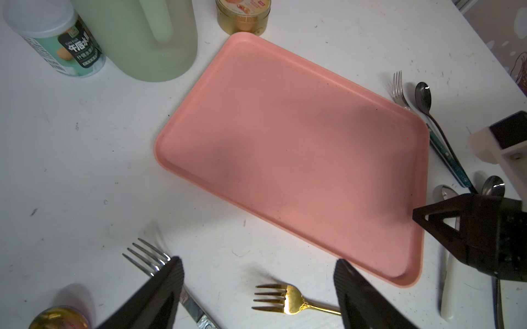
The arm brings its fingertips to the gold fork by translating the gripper three centimetres right, fourteen centimetres down and six centimetres forward.
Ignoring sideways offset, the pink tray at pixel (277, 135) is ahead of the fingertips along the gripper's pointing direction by twenty-one centimetres.
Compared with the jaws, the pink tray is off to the right.
